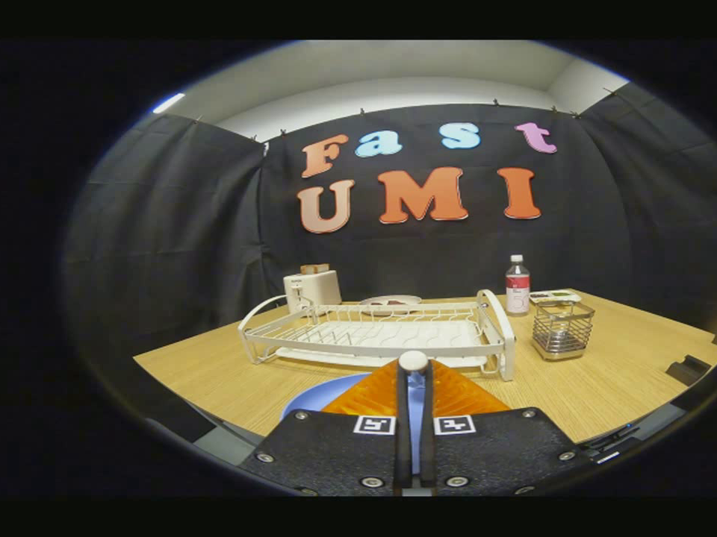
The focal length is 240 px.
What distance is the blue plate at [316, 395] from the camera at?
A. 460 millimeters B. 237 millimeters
B
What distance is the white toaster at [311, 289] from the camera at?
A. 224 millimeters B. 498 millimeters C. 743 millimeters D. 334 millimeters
C
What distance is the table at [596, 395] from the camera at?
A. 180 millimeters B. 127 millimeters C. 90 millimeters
B
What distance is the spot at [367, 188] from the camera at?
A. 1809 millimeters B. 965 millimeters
B
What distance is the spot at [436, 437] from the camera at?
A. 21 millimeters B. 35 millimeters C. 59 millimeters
C
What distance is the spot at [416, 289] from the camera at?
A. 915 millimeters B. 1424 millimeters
A
